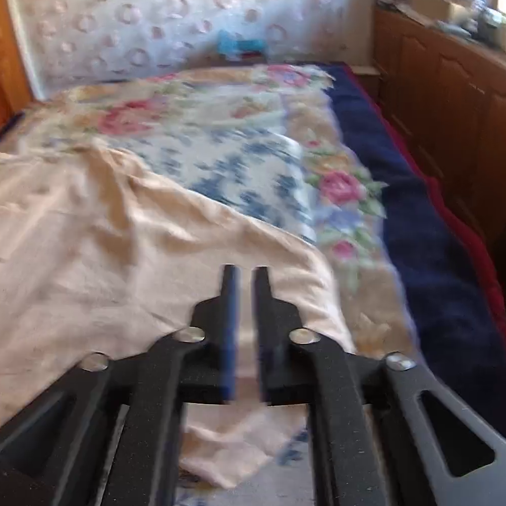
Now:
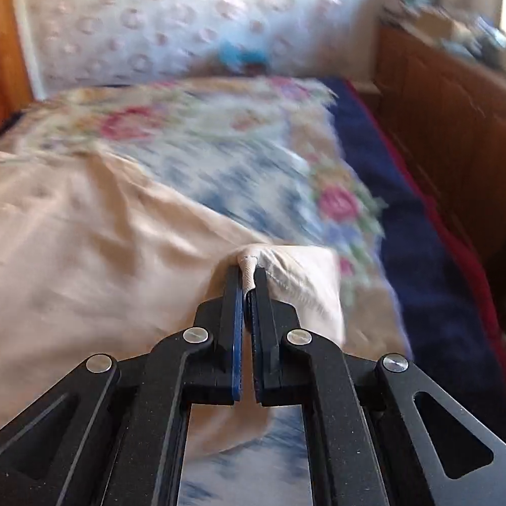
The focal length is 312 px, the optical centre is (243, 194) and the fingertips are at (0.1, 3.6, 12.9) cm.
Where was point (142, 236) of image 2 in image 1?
[139, 226]
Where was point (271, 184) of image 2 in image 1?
[267, 170]
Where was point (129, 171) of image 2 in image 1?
[125, 163]
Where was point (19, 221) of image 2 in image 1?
[20, 218]
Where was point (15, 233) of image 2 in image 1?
[17, 230]
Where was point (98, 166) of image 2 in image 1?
[95, 161]
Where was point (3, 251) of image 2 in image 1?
[6, 249]
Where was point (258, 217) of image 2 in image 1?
[253, 202]
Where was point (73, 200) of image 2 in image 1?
[72, 194]
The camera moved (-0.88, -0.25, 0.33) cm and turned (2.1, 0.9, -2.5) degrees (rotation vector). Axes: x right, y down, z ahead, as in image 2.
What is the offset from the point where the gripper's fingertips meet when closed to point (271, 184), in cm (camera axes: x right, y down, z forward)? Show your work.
Same point in image 1: (267, 170)
Lens distortion: small
With the camera's turn undone = (267, 170) rotated by (-2.1, -0.9, 2.5) degrees = (263, 182)
Parallax in x = 263 - 271 = -8 px, too small to triangulate
Depth ≈ 29.6 cm
Right of the camera = (x - centre x) × depth / focal length = (271 - 243) × 29.6 / 312 = 2.7 cm
Down from the camera = (y - centre y) × depth / focal length = (184 - 194) × 29.6 / 312 = -0.9 cm
Offset = (right, down, depth) - fingertips = (2.7, -0.9, 29.6) - (0.1, 3.6, 12.9) = (2.6, -4.5, 16.7) cm
Between the fingers? no
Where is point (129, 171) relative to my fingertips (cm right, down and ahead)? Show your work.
Same point in image 1: (125, 163)
Lens distortion: small
With the camera's turn undone = (125, 163) rotated by (-2.1, -0.9, 2.5) degrees = (121, 169)
Parallax in x = 121 - 129 = -8 px, too small to triangulate
Depth ≈ 29.3 cm
Right of the camera ≈ -11.2 cm
Down from the camera ≈ -2.2 cm
Offset = (right, down, depth) - fingertips = (-11.2, -2.2, 29.3) - (0.1, 3.6, 12.9) = (-11.3, -5.8, 16.4) cm
Between the fingers? no
